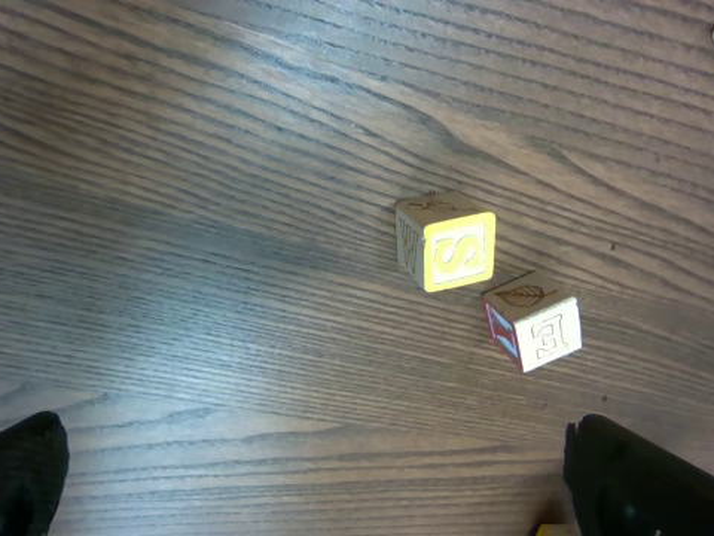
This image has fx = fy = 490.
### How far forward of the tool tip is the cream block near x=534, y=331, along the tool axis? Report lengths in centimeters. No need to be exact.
About 11 centimeters along the axis.

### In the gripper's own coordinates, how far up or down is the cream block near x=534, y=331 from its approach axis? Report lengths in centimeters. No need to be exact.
Go 5 centimeters down.

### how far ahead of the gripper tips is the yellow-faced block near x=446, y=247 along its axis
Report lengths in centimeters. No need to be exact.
10 centimeters from the fingertips.

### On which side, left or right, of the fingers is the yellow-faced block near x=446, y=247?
Right, that's it.

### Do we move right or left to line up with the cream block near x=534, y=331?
Hmm, right.

